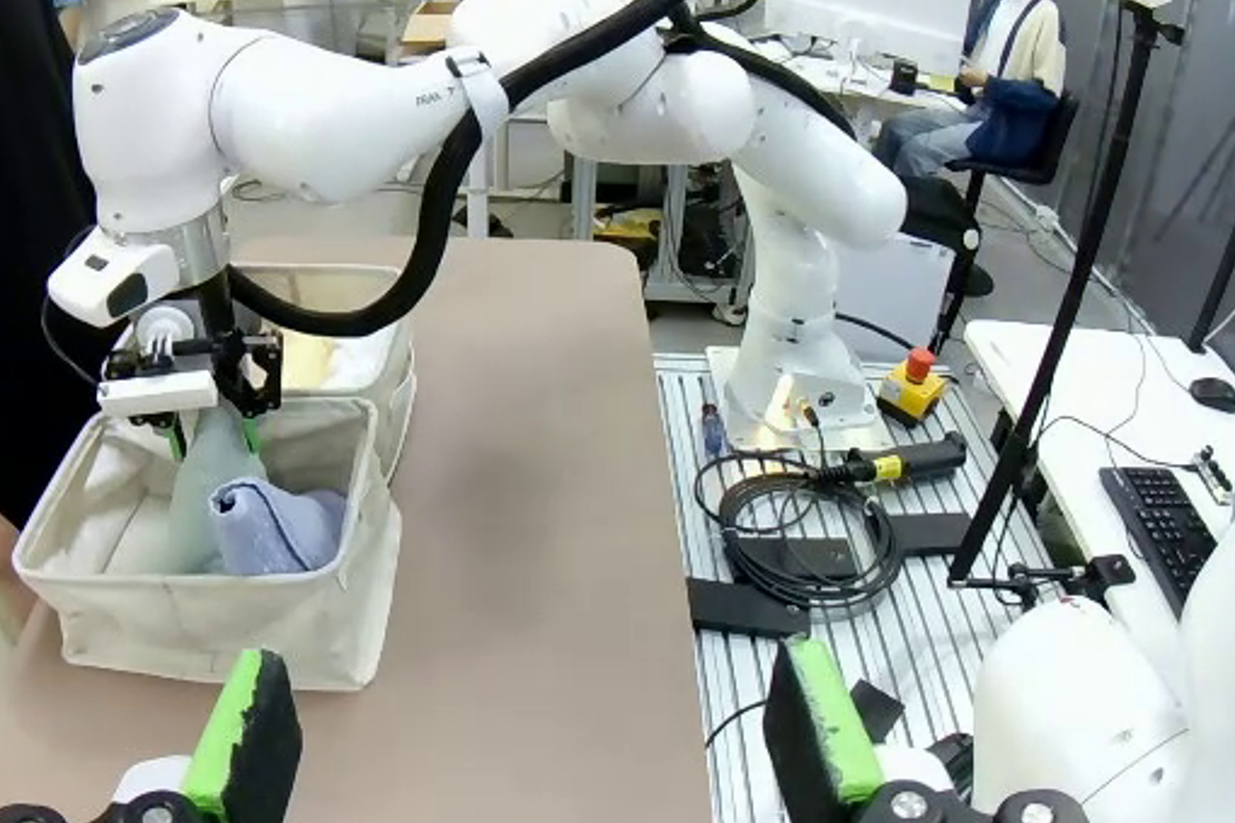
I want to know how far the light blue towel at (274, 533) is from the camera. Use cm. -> 58.9 centimetres
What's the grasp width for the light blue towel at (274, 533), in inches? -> 2.3 inches
